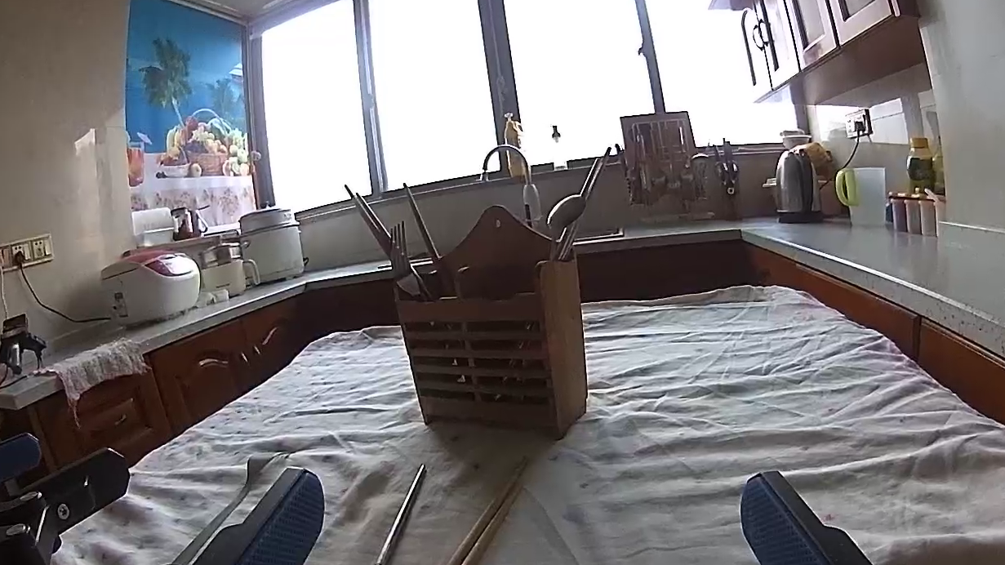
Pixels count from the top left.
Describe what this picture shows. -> A gripper faces a wooden rack of cutlery on a cloth-covered surface in a kitchen, with a few loose utensils lying in front of it and bright windows behind.
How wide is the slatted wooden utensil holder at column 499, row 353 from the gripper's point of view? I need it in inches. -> 6.2 in.
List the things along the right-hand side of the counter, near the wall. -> Kettle, pitcher with a green handle, bottles, small jars
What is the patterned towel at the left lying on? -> It is draped over the edge of the countertop.
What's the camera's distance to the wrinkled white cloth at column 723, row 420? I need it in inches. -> 14.7 in.
